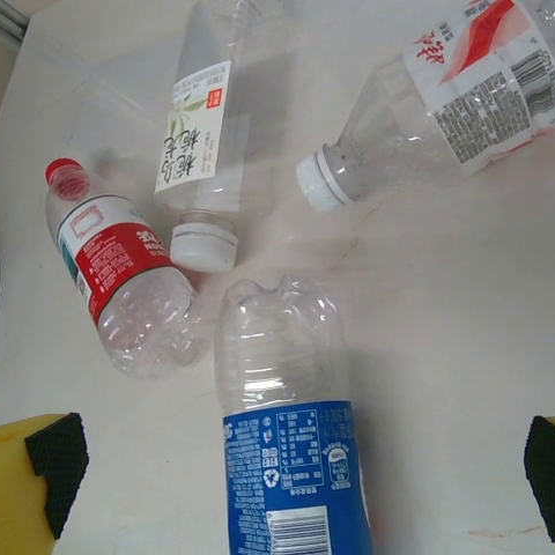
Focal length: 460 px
Which side of the photo, bottom or top, should a crop start from so that the red-and-white-label bottle located at <476, 81> disappears before the blue-label bottle located at <291, 474>?
top
If the camera may only move in a straight line, which of the blue-label bottle located at <291, 474> or the white-label bottle located at <205, 139> is the longer trip to bump?
the white-label bottle
If the arm must approach the blue-label bottle located at <291, 474> from the side without crossing over the red-label bottle located at <118, 278> in the image, should it come from the left or right?
right
Tap the blue-label bottle located at <291, 474> on its left side, camera view. Does the blue-label bottle located at <291, 474> end up closer or farther, relative to the red-label bottle located at <118, 278>?
farther
An arm moving in from the image's right side grabs the first object it reaches horizontally. Which is it, the white-label bottle located at <205, 139> or the red-and-white-label bottle located at <476, 81>?
the red-and-white-label bottle
Were both items moved onto the same ray from the camera without changing their distances, which would be the occluded one, the blue-label bottle located at <291, 474> or the red-label bottle located at <118, 278>?
the red-label bottle
